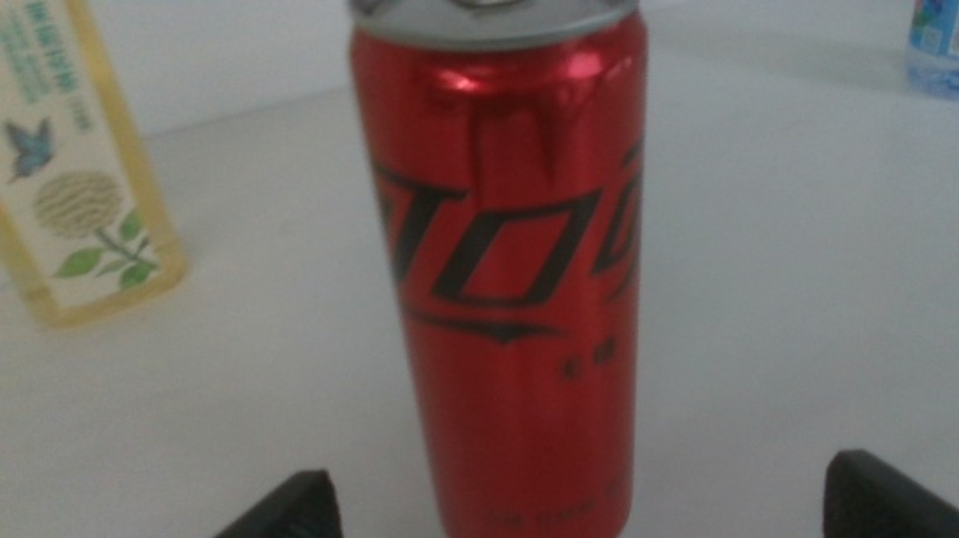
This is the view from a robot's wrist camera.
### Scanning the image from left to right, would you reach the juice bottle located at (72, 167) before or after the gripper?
before

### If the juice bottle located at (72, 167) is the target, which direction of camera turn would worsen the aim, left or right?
right

